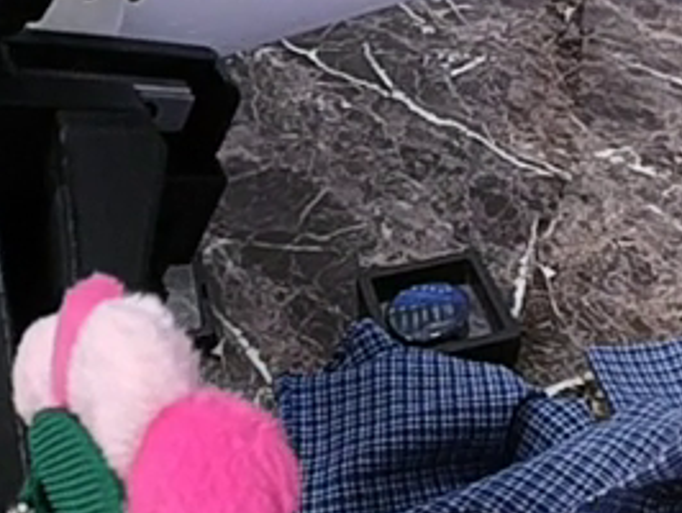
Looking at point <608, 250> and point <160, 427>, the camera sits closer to point <160, 427>.
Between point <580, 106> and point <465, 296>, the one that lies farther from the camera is point <580, 106>.
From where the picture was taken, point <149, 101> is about 6.2 inches away.
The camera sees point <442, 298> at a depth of 17.8 inches.
